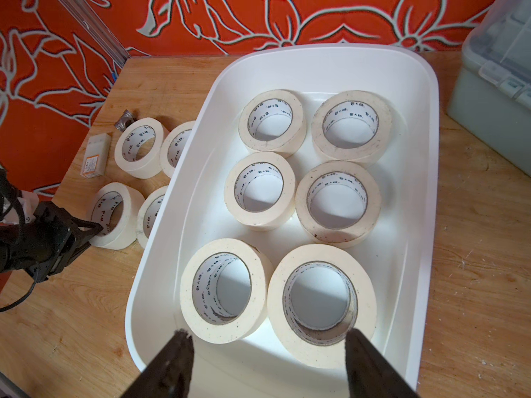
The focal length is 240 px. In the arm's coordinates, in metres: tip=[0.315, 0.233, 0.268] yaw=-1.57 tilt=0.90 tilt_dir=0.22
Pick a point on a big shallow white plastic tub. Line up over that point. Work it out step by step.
Big shallow white plastic tub: at (251, 385)
Where the gripper would land: (316, 327)
Gap right in the picture ≈ -0.088 m
Gap up in the picture ≈ -0.065 m
Picture right, in the arm's axes = (cos(yaw), sin(yaw)) = (cos(-1.57), sin(-1.57)) = (0.001, -1.000)
Picture up, in the arm's axes = (-sin(yaw), cos(yaw)) = (1.000, 0.001)
Move = gap right * picture right + gap up * picture up = -0.088 * (0.001, -1.000) + (-0.065) * (1.000, 0.001) = (-0.065, 0.088) m
New position = tip + move = (0.315, 0.233) + (-0.065, 0.088) = (0.250, 0.321) m
Distance to move = sqrt((-0.065)^2 + 0.088^2) = 0.109 m
Lined up before moving (within 0.02 m)? 0.109 >= 0.02, so no
